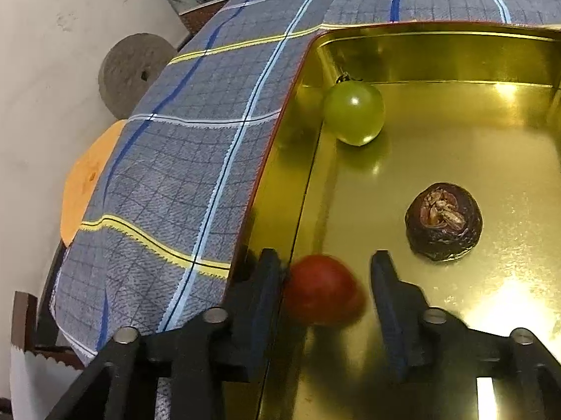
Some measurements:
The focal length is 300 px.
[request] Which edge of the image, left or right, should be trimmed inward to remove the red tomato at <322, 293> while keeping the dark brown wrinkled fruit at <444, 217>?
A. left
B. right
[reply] A
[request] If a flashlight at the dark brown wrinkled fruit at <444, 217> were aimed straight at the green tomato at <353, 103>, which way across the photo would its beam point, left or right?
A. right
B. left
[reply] B
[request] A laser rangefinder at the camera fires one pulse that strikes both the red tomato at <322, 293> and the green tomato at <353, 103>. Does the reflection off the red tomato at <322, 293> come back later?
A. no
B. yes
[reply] A
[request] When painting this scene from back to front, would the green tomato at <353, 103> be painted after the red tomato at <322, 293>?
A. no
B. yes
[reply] A
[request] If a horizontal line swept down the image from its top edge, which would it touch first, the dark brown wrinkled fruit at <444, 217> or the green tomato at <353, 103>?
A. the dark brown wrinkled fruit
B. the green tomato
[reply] B
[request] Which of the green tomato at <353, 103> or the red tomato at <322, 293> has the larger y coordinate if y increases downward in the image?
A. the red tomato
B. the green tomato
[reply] A
